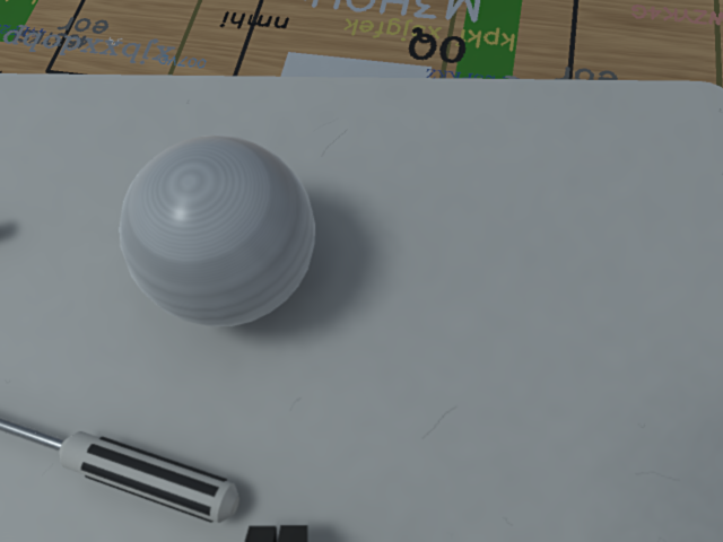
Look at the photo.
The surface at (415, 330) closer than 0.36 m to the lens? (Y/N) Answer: Y
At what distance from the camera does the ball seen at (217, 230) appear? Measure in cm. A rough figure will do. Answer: Somewhere near 15 cm.
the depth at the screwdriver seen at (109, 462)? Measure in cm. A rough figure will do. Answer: Approximately 17 cm.
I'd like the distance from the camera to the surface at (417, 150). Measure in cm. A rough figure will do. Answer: Approximately 22 cm.
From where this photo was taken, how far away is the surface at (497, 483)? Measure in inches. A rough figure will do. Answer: I'd say 7 in.
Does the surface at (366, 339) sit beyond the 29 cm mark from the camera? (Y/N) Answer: N
